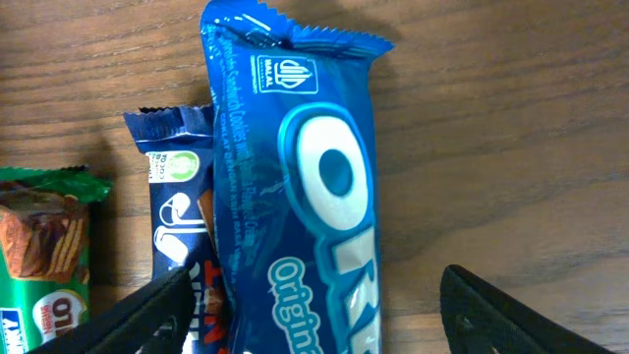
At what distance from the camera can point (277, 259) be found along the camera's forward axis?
8.0 cm

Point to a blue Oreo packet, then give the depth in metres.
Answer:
(306, 177), 0.080 metres

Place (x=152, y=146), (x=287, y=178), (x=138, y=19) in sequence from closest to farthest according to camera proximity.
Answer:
(x=287, y=178)
(x=152, y=146)
(x=138, y=19)

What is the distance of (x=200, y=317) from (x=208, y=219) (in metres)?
0.030

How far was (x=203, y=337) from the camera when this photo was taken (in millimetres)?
98

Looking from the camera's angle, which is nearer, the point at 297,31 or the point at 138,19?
the point at 297,31

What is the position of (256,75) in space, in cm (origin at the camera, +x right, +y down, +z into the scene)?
(-1.4, -2.6, 8.1)

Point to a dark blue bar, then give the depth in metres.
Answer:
(182, 216), 0.097 metres

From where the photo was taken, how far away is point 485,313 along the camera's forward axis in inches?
2.73

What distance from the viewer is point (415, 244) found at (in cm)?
11.5

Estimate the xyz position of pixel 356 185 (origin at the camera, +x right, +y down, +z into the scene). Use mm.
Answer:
(12, 3, 85)

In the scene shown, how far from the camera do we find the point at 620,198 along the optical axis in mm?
108

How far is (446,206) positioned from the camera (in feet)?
0.375

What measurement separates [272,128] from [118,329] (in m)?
0.054

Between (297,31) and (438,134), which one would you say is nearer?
(297,31)

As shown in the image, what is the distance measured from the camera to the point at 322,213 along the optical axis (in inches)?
3.16

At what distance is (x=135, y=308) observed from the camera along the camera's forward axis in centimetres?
7.0

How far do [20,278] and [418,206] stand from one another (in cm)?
13.2

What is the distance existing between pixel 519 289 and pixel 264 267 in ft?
0.301
